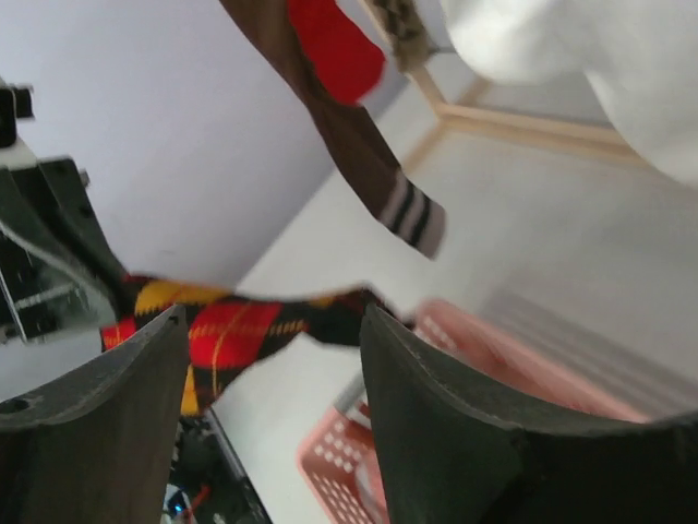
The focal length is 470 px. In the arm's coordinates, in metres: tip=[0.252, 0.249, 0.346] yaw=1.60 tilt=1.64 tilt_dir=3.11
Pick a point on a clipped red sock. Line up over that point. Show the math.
Clipped red sock: pixel (345, 55)
Where the gripper would land: below the picture
Error right in the picture: about 0.009 m
Error up in the picture: about 0.364 m
Picture right, in the arm's axes = (cos(yaw), sin(yaw)) = (cos(1.60), sin(1.60)) = (-0.029, 1.000)
Picture up, in the arm's axes = (-sin(yaw), cos(yaw)) = (-1.000, -0.029)
Move = error right * picture right + error up * picture up = 0.009 * (-0.029, 1.000) + 0.364 * (-1.000, -0.029) = (-0.364, -0.002) m
Target = tip + move = (0.252, 0.249) + (-0.364, -0.002) = (-0.112, 0.247) m
Length of the move = sqrt((-0.364)^2 + (-0.002)^2) = 0.364 m
Lined up before moving (within 0.02 m)? 0.364 >= 0.02, so no
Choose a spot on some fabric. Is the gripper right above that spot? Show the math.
Fabric: pixel (332, 117)
Where the gripper would land: below the picture
Error right in the picture: about -0.002 m
Error up in the picture: about 0.215 m
Picture right, in the arm's axes = (cos(yaw), sin(yaw)) = (cos(1.60), sin(1.60)) = (-0.029, 1.000)
Picture up, in the arm's axes = (-sin(yaw), cos(yaw)) = (-1.000, -0.029)
Move = error right * picture right + error up * picture up = -0.002 * (-0.029, 1.000) + 0.215 * (-1.000, -0.029) = (-0.215, -0.008) m
Target = tip + move = (0.252, 0.249) + (-0.215, -0.008) = (0.037, 0.241) m
Length of the move = sqrt((-0.215)^2 + (-0.008)^2) = 0.215 m
Lined up (within 0.02 m)? 0.215 >= 0.02, so no
